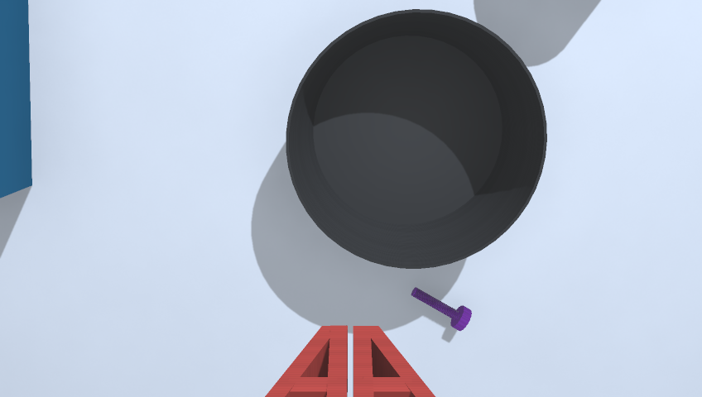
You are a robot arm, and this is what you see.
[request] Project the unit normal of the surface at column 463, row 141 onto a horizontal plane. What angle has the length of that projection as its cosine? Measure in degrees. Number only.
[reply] 90
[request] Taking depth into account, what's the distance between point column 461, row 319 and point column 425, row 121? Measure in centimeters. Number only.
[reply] 9.8
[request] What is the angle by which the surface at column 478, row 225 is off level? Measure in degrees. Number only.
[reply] 80
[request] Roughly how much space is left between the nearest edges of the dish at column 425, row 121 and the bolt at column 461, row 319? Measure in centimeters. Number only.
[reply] 3.0
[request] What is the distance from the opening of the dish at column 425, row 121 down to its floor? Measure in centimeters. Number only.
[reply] 4.0
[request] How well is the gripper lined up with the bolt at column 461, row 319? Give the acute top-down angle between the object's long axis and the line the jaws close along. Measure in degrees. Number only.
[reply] 31
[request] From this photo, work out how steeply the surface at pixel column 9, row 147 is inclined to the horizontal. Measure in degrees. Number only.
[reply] 90
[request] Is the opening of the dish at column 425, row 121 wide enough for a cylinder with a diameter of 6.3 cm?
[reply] yep
